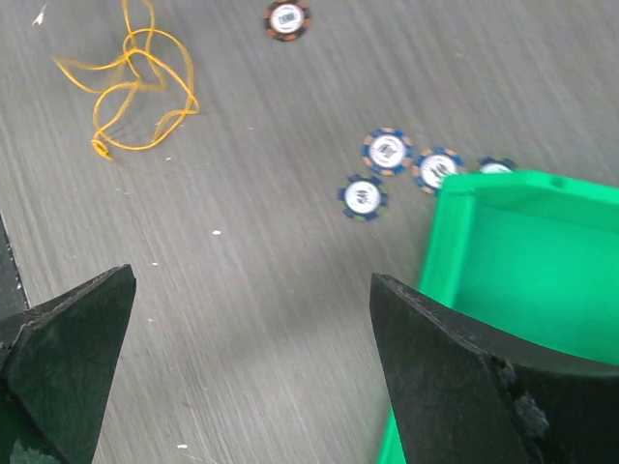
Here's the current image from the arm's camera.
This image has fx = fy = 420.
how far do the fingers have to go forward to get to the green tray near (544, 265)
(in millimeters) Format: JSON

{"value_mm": 107}

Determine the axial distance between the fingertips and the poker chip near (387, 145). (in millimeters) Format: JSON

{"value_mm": 198}

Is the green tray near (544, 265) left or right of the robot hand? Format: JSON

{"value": "right"}

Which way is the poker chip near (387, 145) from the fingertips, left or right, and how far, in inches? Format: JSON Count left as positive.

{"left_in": -4.4}

